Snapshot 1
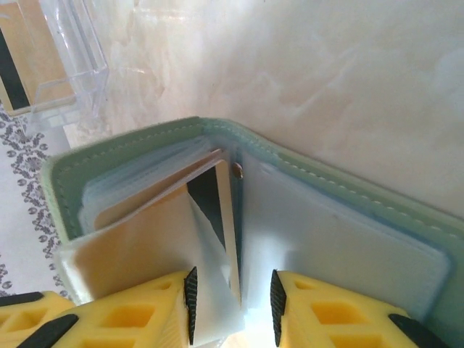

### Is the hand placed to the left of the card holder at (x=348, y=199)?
Yes

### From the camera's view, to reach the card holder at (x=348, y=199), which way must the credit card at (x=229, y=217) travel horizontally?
right

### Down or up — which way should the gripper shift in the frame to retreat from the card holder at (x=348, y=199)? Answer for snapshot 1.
down

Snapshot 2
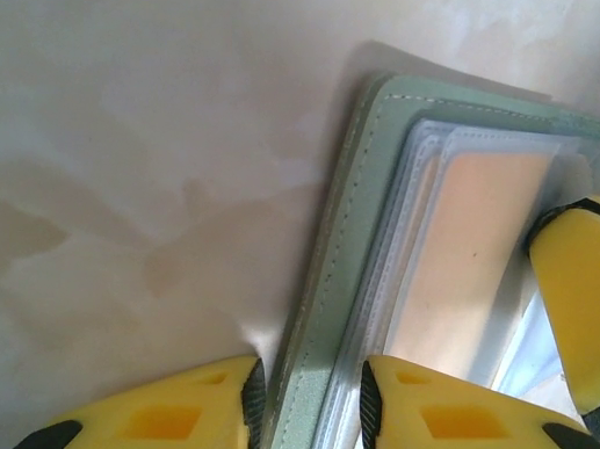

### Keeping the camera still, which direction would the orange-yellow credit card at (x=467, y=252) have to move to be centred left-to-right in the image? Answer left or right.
left

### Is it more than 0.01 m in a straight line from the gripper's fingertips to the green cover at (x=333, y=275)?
Yes

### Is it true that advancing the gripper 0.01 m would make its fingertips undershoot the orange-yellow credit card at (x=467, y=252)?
Yes

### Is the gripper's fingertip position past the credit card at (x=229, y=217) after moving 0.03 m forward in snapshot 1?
Yes

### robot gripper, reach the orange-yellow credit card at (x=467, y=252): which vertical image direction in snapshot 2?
up

